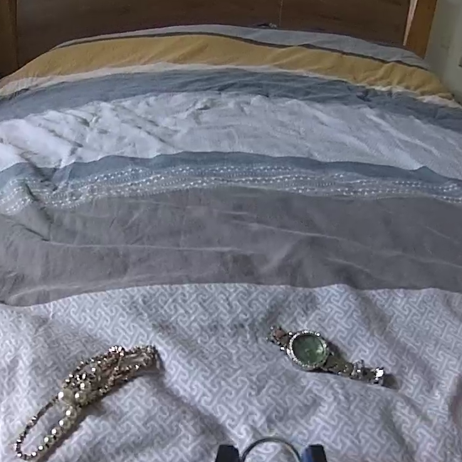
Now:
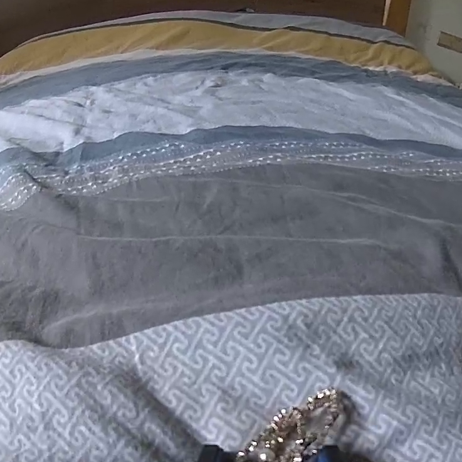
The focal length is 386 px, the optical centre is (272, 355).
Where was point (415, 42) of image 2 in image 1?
[434, 63]
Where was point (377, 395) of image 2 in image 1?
[173, 349]
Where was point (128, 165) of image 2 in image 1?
[97, 185]
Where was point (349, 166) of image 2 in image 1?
[265, 188]
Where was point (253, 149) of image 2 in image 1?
[194, 174]
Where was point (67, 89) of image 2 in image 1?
[82, 103]
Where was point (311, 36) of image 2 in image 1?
[324, 54]
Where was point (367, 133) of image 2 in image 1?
[314, 156]
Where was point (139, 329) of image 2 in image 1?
[57, 298]
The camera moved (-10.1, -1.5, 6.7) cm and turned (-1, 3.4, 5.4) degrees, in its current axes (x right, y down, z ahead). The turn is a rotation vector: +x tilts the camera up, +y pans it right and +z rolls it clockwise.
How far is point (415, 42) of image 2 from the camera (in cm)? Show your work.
Match in image 1: (434, 63)
Lens distortion: too large to triangulate
Depth by eye ≈ 125.6 cm
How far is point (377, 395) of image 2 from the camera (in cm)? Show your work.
Match in image 1: (173, 349)
Lens distortion: small
Corrected for the turn = (173, 349) rotated by (1, -3.4, -5.4) degrees = (148, 353)
Parallax in x = 148 - 377 = -229 px
Pixels from centre = 148 - 272 = -124 px
Depth = (focal length * move right - pixels from centre * move ahead) / parallax = (386 * (-10.1) - (-124) * 6.7) / (-229) = (-3898.6 - (-830.8)) / (-229) = -3067.8 / (-229) = 13.4 cm
